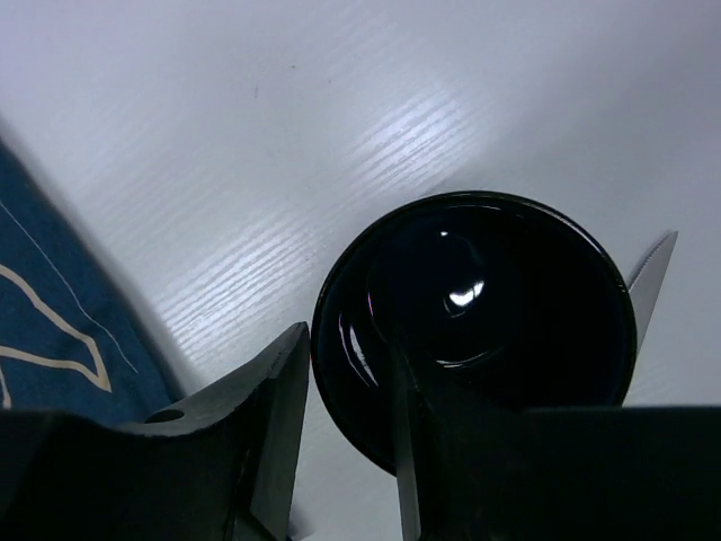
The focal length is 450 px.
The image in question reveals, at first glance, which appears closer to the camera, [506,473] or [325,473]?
[506,473]

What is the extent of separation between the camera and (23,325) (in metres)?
0.221

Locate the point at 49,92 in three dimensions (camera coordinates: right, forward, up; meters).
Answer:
(-0.147, 0.206, 0.085)

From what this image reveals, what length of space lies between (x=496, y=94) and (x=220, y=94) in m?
0.123

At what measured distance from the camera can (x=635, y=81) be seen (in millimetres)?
188

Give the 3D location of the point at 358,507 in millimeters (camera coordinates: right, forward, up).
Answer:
(-2, 226, -120)

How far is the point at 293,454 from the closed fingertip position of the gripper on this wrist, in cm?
5.0

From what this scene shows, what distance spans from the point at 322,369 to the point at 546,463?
4.29 inches

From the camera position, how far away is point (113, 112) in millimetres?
205

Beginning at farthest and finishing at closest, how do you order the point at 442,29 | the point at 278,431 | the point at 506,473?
the point at 442,29
the point at 278,431
the point at 506,473

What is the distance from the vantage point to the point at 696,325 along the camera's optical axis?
20.2cm

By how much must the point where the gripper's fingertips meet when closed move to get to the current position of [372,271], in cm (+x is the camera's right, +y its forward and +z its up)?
(0.9, 2.3, 2.0)

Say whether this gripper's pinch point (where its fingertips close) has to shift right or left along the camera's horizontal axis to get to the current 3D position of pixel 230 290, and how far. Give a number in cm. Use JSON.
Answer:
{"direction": "left", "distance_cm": 5.8}

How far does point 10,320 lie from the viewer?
0.221m

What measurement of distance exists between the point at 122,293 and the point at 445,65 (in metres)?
0.184

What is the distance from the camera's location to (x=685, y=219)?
0.195 meters

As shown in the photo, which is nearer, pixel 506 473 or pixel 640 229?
pixel 506 473

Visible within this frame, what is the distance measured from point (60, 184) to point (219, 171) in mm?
79

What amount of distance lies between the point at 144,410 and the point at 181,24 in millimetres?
184

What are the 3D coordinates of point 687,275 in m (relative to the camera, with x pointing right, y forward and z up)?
(0.147, 0.199, -0.001)

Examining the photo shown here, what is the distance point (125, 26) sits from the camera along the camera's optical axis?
19.9 centimetres

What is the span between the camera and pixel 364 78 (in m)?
0.196

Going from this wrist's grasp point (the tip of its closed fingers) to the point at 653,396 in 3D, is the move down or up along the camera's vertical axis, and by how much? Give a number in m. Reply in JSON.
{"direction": "down", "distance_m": 0.038}

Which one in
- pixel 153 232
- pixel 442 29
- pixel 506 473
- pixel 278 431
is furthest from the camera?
pixel 153 232

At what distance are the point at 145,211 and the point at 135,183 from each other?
0.014 m

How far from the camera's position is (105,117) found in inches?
8.11
